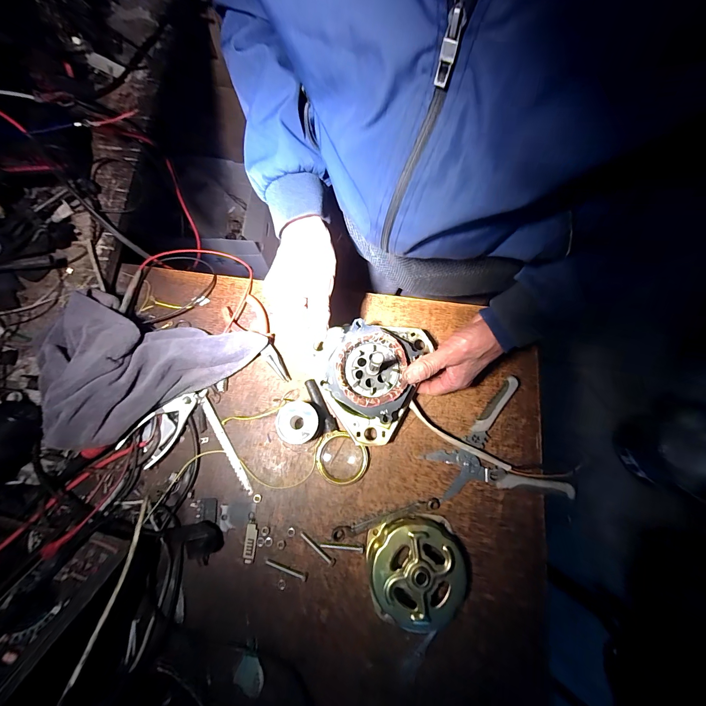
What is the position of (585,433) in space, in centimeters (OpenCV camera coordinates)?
(103.8, 35.9, 143.1)

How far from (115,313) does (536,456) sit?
608mm

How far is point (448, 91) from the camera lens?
0.662 ft

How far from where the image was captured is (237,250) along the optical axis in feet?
3.545

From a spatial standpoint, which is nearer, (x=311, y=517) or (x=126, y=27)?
(x=311, y=517)

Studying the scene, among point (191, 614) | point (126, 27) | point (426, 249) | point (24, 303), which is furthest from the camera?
point (126, 27)

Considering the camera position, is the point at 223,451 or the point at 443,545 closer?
the point at 443,545

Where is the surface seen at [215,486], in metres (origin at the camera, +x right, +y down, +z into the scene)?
(-0.184, 0.178, 0.429)

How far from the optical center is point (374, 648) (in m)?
0.384

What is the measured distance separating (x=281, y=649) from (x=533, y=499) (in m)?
0.367

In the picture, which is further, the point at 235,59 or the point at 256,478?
the point at 256,478

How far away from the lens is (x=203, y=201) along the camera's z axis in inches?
46.43

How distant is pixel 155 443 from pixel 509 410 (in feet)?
1.612

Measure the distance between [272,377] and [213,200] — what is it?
1.057m

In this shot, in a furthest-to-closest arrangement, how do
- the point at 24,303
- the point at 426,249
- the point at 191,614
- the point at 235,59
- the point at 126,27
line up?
1. the point at 126,27
2. the point at 24,303
3. the point at 191,614
4. the point at 235,59
5. the point at 426,249

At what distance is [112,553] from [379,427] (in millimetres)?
337

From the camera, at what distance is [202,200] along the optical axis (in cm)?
117.8

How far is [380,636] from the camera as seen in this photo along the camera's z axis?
0.387m

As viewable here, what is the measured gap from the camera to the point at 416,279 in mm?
384

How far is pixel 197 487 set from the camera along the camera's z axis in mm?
427

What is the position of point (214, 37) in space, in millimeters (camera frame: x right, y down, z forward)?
(-348, -793, 807)

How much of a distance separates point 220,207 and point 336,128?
117.9 centimetres

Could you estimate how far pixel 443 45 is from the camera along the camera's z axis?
7.22 inches
